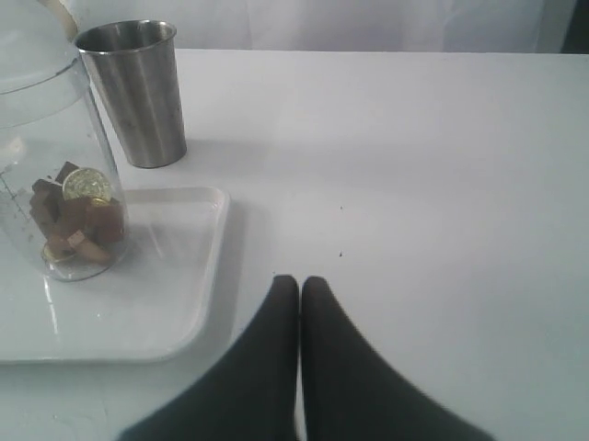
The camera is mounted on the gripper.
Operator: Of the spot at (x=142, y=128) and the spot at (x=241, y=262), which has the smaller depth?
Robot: The spot at (x=241, y=262).
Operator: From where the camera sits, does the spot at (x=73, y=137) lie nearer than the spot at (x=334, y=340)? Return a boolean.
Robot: False
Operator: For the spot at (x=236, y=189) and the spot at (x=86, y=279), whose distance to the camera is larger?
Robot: The spot at (x=236, y=189).
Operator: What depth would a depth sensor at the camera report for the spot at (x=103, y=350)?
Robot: 11.6 in.
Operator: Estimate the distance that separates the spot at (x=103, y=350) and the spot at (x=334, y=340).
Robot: 10.1 in.
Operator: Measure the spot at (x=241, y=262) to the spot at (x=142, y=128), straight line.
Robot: 7.1 in.
